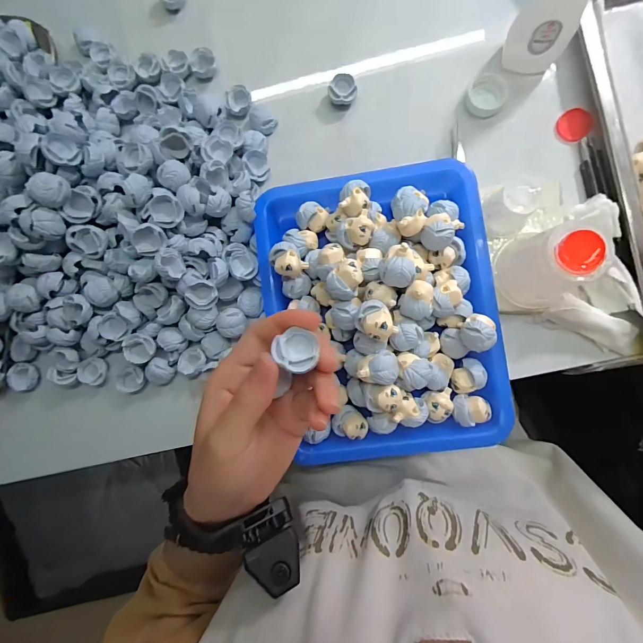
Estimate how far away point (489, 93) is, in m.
0.28
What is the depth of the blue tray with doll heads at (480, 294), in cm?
26.1
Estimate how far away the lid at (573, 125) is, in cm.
28.3
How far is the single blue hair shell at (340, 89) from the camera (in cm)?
29.8
